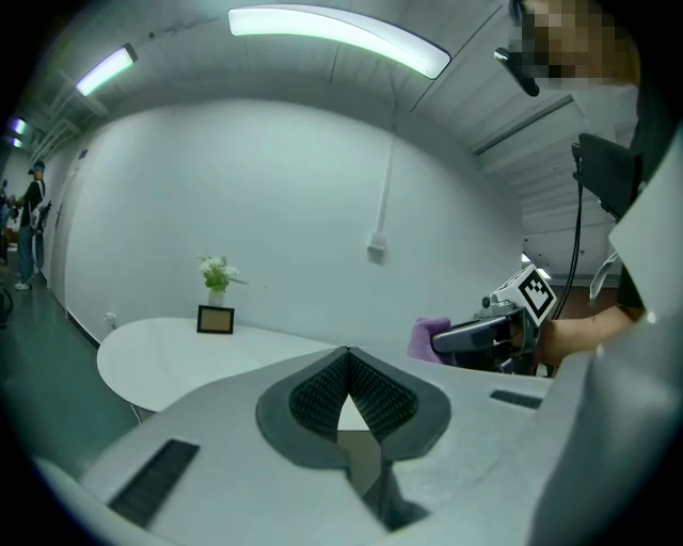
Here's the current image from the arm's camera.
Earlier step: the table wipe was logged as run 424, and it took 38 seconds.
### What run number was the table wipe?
Run 424

### How much distance separates the camera from point (470, 192) in cm? Reply in plain English.
In camera coordinates, point (470, 192) has a depth of 108.8 centimeters.

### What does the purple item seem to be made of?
Soft fabric

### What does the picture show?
A fisheye view past a gripper's dark jaws shows a white table with flowers and a small frame by a plain wall, and a person on the right with a handheld device near a purple cloth.

### What distance is the small plant at pixel (217, 275) from the camera at in cm? Reply in plain English.
Seen from the camera, the small plant at pixel (217, 275) lies at a depth of 54.2 centimeters.

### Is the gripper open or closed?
The gripper's jaws look closed at the tips.

### Need depth of point (458, 219) from the camera. (Unit: cm) Reply in plain English.
Measured from the camera, point (458, 219) is 103.8 centimeters away.

### Let me know the depth of point (417, 328). (Unit: cm) Reply in plain English.
The distance from the camera to point (417, 328) is 19.2 centimeters.

